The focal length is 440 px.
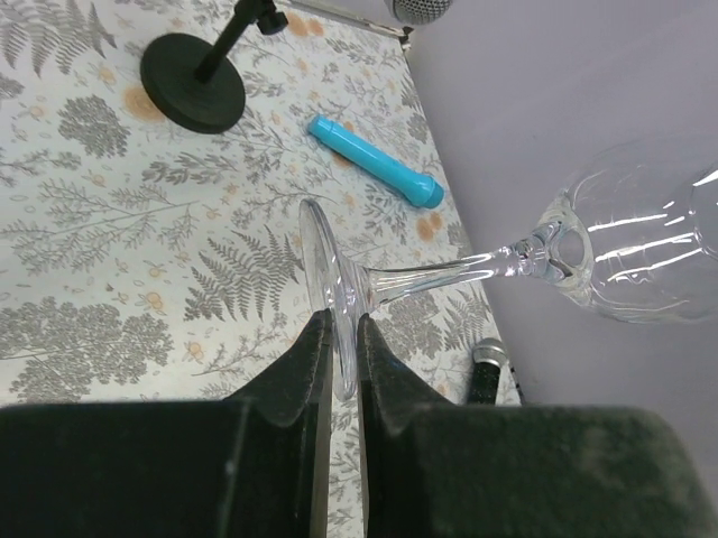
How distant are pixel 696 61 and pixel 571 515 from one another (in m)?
0.735

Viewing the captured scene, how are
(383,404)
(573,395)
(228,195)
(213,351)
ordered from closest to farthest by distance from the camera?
(383,404) → (213,351) → (228,195) → (573,395)

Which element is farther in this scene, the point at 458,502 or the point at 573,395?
the point at 573,395

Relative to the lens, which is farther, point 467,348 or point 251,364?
point 467,348

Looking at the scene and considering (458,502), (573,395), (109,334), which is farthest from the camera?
(573,395)

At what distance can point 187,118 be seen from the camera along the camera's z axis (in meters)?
0.457

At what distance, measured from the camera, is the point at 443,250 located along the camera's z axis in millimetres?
722

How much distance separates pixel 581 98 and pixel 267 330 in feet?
1.885

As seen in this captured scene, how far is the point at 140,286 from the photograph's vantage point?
1.295ft

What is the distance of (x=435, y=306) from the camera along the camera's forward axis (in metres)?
0.669

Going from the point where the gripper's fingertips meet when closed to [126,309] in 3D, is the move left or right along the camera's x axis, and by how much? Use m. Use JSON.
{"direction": "left", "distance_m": 0.194}

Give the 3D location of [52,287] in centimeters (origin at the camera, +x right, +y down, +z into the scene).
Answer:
(-23.9, 1.2, 35.0)

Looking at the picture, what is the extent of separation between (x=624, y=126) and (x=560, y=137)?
0.088 meters

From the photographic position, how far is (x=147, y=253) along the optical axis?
0.406 metres

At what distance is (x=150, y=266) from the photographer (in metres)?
0.406

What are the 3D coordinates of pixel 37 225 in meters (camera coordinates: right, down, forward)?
(-0.254, -0.038, 0.354)

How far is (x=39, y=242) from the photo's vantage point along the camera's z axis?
0.352 meters

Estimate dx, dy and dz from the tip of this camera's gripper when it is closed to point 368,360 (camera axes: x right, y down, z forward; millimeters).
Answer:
(6, 2, -47)

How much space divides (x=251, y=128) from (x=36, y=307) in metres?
0.302

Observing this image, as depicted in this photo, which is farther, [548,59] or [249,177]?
[548,59]

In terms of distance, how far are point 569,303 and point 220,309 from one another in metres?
0.569

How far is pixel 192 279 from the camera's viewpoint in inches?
16.89

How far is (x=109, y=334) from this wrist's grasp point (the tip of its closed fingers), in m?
0.299

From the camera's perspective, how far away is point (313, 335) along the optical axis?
120mm

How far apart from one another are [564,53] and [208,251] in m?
0.611

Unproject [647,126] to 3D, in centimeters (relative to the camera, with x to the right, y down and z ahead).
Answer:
(41.1, -20.3, 60.1)

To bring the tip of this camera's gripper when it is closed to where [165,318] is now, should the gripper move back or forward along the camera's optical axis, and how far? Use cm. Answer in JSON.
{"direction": "forward", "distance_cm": 25.2}
